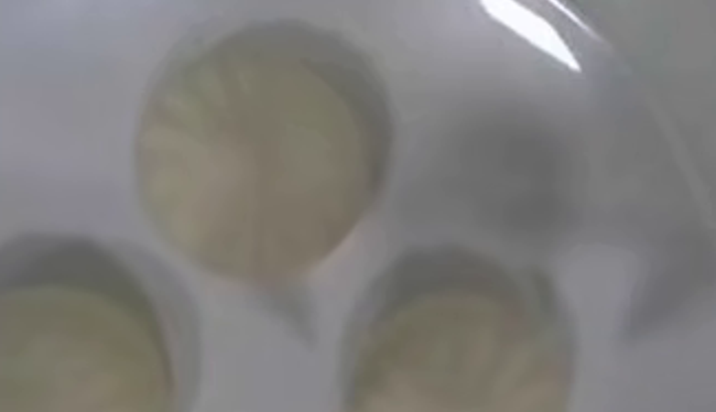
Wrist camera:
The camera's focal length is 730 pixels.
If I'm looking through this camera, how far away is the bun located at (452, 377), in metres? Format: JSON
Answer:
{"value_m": 0.265}
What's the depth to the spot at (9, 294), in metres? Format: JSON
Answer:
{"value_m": 0.264}
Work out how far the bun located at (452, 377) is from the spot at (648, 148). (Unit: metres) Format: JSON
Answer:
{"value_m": 0.112}
